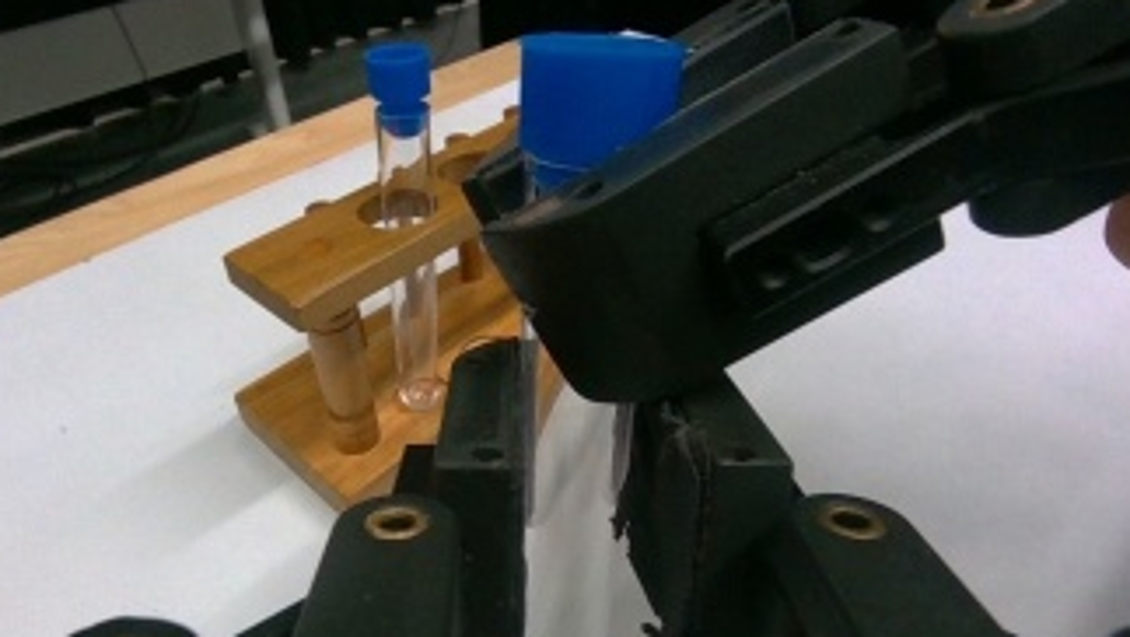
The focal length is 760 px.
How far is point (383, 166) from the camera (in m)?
0.21
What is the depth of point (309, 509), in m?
0.24
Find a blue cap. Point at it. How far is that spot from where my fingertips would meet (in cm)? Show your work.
Where the fingertips would meet: pixel (571, 430), depth: about 11.4 cm
Blue cap: pixel (397, 61), depth: about 18.8 cm
Forward = object depth - fingertip depth = 18.8 - 11.4 = 7.4 cm
Right of the fingertips: about -3.7 cm
Down from the fingertips: about -8.6 cm
Distance = sqrt(forward^2 + right^2 + down^2) = sqrt(7.4^2 + (-3.7)^2 + (-8.6)^2) = 11.9 cm
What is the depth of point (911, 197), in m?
0.07
